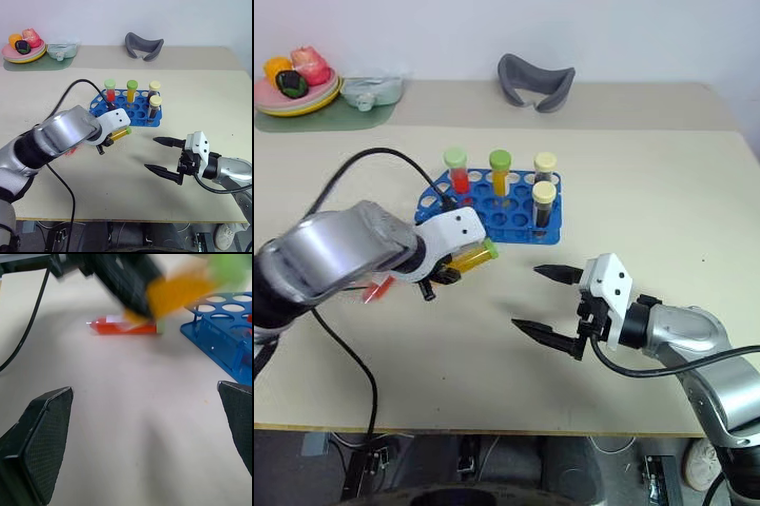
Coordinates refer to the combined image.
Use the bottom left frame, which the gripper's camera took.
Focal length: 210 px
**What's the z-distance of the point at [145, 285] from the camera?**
Approx. 6.8 inches

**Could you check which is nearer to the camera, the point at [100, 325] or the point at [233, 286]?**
The point at [233, 286]

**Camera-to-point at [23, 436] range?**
Approx. 2.4 inches

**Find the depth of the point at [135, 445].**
Approx. 6.9 inches

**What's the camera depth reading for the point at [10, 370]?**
Approx. 10.5 inches

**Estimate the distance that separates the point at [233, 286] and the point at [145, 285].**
Approx. 2.6 inches

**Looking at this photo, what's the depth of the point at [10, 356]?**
Approx. 10.7 inches

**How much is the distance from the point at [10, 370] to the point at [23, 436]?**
Approx. 9.4 inches

